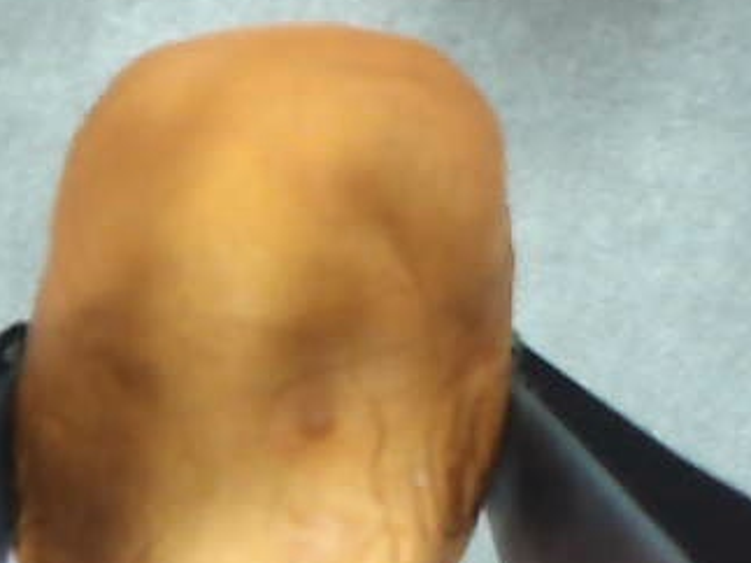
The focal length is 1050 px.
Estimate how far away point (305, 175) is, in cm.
9.6
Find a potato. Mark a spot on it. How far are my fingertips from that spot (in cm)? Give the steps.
Where the fingertips would meet: at (268, 350), depth ~ 13.4 cm
Potato: at (263, 378), depth ~ 9.2 cm
Forward = object depth - fingertip depth = 9.2 - 13.4 = -4.2 cm
Right of the fingertips ~ 0.0 cm
Down from the fingertips ~ -0.6 cm
Total distance = sqrt(forward**2 + right**2 + down**2) = sqrt((-4.2)**2 + 0.0**2 + (-0.6)**2) = 4.2 cm
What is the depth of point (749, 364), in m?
0.273
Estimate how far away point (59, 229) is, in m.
0.107
